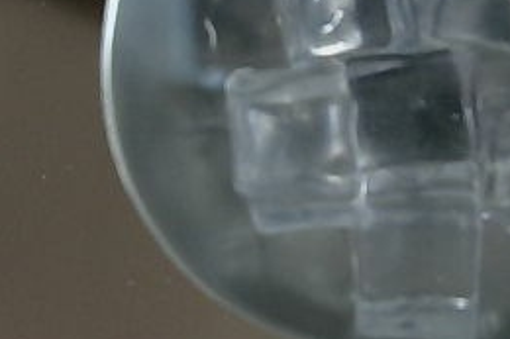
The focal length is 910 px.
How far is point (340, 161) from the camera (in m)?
0.129
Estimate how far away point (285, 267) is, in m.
0.125
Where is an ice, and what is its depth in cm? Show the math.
Position in the image: (293, 116)
Opposite edges: (231, 153), (356, 141)
Span in the image = √((356 − 231)² + (153 − 141)²) = 126 px
Real span ≈ 1.8 cm
Distance from the camera = focal length × real span ÷ span in the image = 910 × 1.8 ÷ 126 = 13.0 cm
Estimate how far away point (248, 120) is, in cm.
13.4
